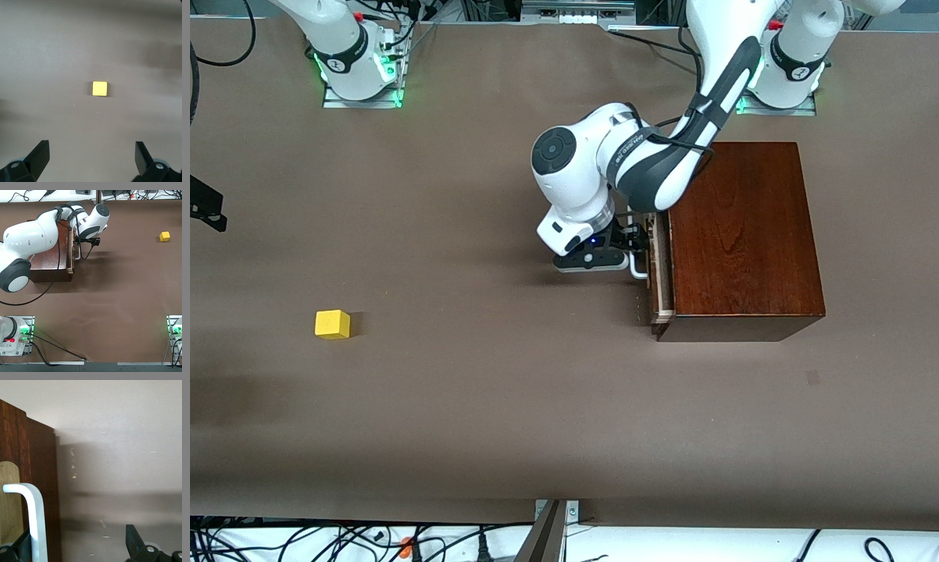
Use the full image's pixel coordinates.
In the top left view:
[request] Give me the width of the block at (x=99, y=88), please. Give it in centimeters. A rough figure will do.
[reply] 5 cm
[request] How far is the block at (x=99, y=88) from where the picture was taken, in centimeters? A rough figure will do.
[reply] 52 cm
